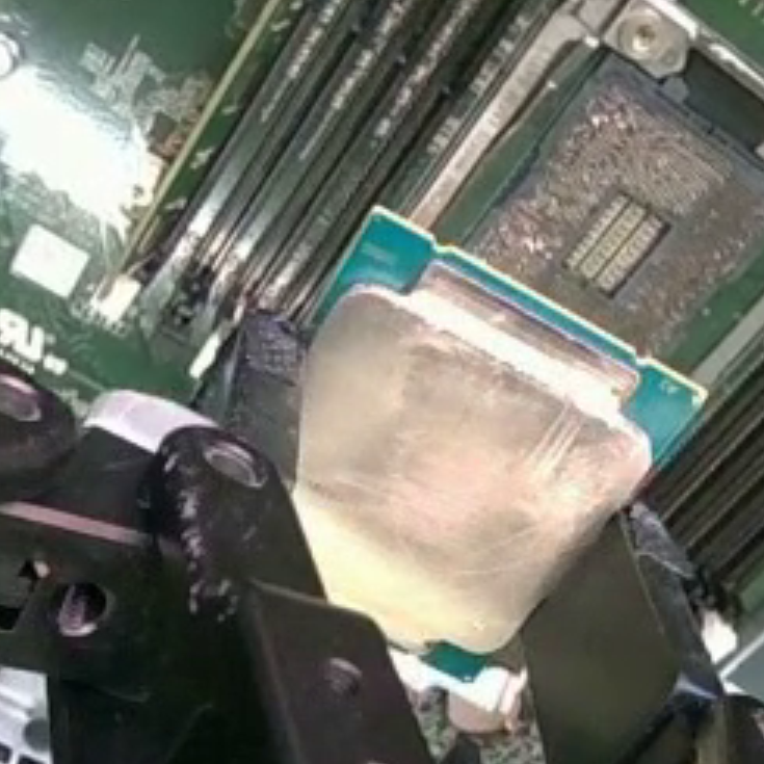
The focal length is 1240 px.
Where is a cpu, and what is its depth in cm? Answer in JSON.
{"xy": [463, 450], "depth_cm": 14.4}
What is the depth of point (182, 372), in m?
0.273
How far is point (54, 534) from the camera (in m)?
0.103
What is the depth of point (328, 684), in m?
0.085
